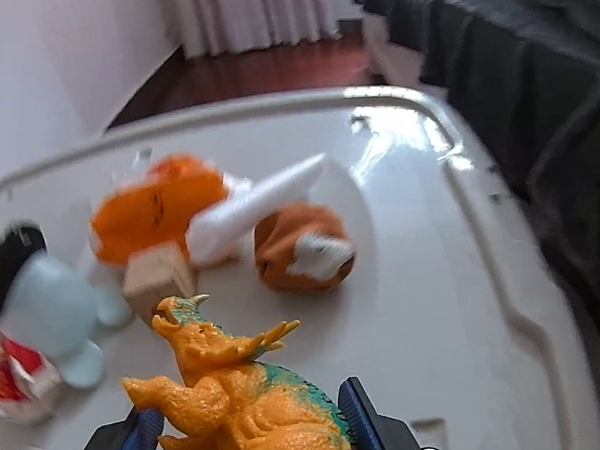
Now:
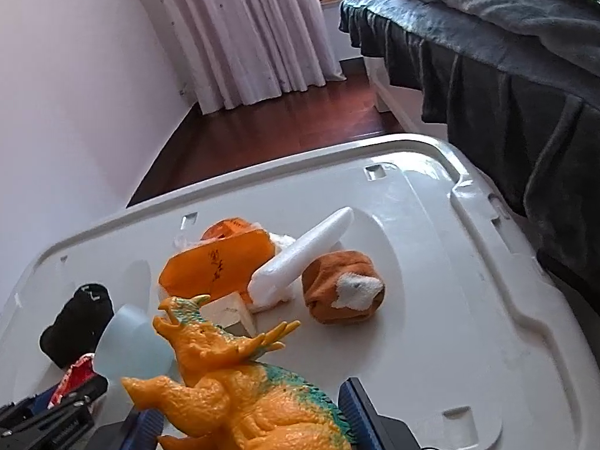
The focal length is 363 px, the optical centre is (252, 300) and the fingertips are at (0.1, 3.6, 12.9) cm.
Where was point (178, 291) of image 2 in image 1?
[111, 237]
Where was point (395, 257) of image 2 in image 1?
[371, 219]
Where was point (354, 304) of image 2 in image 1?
[314, 272]
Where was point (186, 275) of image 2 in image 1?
[122, 219]
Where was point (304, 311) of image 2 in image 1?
[254, 273]
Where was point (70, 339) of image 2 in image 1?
out of view
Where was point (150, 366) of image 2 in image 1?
[73, 324]
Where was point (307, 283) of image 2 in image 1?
[260, 238]
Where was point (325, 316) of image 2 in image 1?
[278, 283]
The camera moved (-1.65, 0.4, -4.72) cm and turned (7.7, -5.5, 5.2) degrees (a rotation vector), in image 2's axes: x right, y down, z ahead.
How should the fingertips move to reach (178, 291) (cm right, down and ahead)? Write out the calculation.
In image 1: (111, 237)
Lens distortion: too large to triangulate
Estimated depth ≈ 30.6 cm
Right of the camera ≈ -6.4 cm
Down from the camera ≈ -0.7 cm
From the fingertips = (right, down, depth) - fingertips = (-6.4, -0.7, 30.6) - (0.1, 3.6, 12.9) = (-6.5, -4.3, 17.7) cm
Between the fingers? no
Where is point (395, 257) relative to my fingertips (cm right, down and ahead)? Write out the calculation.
In image 1: (371, 219)
Lens distortion: small
Without the rotation = (371, 219) rotated by (-7.7, 5.5, -5.2) degrees = (402, 255)
Disparity in x = 402 - 395 = 7 px, too small to triangulate
Estimated depth ≈ 28.0 cm
Right of the camera ≈ 11.7 cm
Down from the camera ≈ -3.5 cm
From the fingertips = (right, down, depth) - fingertips = (11.7, -3.5, 28.0) - (0.1, 3.6, 12.9) = (11.6, -7.1, 15.1) cm
Between the fingers? no
